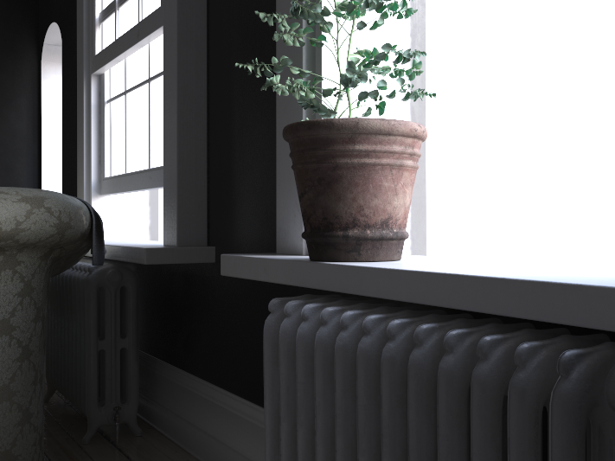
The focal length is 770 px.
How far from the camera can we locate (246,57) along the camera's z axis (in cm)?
297

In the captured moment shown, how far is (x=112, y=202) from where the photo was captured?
16.0 feet

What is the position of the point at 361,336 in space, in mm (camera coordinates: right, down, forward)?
(116, 224, 1627)

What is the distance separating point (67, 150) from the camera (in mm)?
5755

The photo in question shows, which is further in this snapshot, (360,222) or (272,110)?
(272,110)

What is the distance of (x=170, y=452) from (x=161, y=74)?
69.4 inches

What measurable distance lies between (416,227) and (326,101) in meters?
0.55

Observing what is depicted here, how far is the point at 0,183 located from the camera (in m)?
6.59

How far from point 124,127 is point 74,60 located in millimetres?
1491

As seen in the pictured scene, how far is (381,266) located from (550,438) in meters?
0.64

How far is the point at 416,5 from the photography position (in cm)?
251

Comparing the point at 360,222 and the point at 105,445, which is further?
the point at 105,445

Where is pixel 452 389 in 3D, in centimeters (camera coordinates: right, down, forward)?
(25, 27, 131)

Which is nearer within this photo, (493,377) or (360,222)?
(493,377)

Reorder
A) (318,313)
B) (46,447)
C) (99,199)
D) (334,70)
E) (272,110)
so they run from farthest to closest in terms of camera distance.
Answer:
(99,199) → (46,447) → (272,110) → (334,70) → (318,313)

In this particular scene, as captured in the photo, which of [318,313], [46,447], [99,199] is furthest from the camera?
[99,199]

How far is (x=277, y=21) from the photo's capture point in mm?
2023

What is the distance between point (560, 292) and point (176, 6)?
2496mm

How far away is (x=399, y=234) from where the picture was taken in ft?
6.19

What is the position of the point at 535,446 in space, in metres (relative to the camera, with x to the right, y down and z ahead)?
(0.35, 0.33, 1.16)

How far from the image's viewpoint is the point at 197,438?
3.33 m

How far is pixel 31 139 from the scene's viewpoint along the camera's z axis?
6.71m

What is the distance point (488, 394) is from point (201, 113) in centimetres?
233
